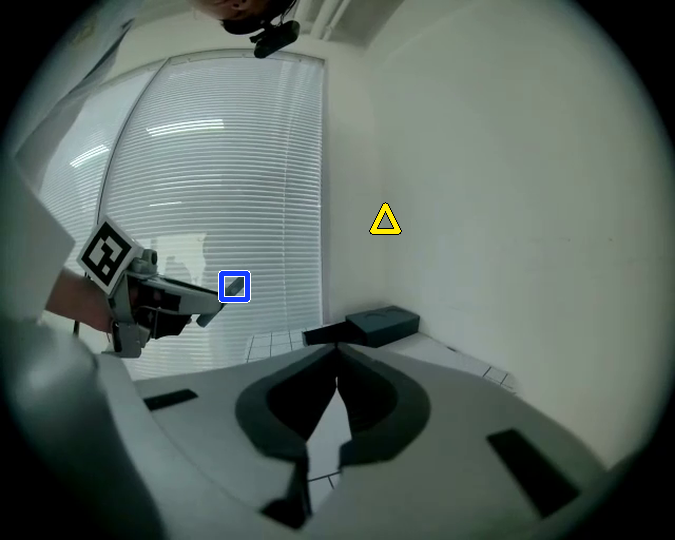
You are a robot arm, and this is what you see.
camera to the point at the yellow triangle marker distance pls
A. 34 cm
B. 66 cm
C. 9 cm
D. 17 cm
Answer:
B. 66 cm
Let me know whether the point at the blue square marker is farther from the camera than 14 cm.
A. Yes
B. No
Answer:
A. Yes
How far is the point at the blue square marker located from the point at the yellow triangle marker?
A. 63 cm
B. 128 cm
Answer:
A. 63 cm
